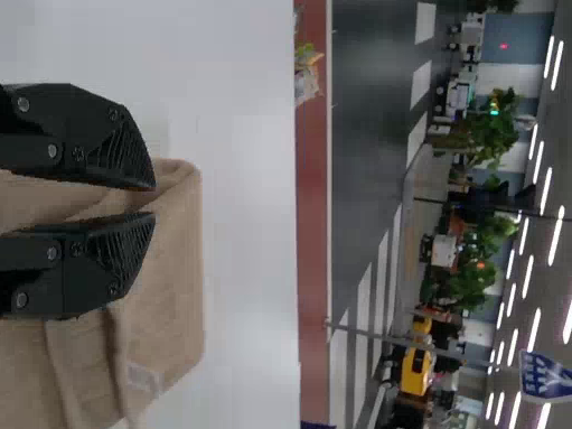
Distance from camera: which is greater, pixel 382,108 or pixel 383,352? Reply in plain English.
Between pixel 382,108 and pixel 383,352, the object deeper in the scene is pixel 383,352.
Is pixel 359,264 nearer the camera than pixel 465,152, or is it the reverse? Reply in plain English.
Of pixel 465,152 and pixel 359,264, the one nearer the lens is pixel 359,264.
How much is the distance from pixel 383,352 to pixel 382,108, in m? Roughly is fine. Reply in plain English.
The real-world distance between pixel 383,352 and pixel 382,108 is approximately 4.3 meters.
